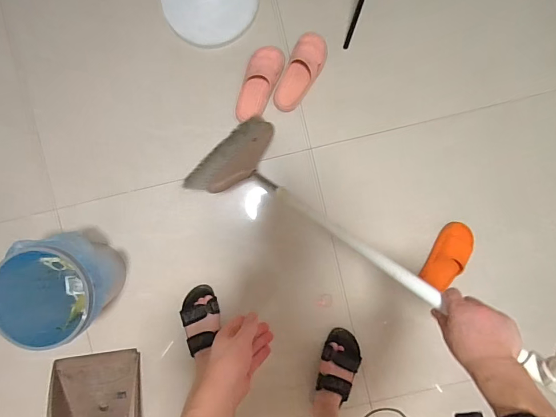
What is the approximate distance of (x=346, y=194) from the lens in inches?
42.86

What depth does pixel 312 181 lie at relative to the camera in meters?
1.068

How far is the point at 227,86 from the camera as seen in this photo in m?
1.032

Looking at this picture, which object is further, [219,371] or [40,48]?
[40,48]

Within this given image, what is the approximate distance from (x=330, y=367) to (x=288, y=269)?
0.998 ft

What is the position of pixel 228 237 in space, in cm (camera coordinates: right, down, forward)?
(-15.0, 8.9, 105.8)

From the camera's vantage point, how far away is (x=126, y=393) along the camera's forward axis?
105.1 centimetres

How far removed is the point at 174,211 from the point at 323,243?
465 mm

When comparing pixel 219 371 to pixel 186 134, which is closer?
pixel 219 371

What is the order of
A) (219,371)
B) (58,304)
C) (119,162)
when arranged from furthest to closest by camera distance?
(119,162)
(58,304)
(219,371)

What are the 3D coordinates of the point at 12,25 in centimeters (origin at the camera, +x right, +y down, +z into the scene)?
(-78.7, -54.4, 100.0)

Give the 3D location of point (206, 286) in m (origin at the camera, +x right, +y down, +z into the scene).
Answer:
(-0.219, 0.239, 1.064)

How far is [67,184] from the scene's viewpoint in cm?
104.2

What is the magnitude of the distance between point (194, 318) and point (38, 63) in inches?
35.04

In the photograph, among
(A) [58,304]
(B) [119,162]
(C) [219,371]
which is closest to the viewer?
(C) [219,371]

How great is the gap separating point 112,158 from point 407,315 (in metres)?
1.010

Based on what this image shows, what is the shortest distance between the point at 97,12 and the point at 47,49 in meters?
0.188

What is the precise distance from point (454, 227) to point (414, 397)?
0.531 meters

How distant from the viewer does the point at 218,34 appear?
103.0 cm

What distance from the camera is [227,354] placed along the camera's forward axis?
0.452 meters

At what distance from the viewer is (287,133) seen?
1.075 meters

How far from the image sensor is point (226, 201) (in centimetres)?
104.4
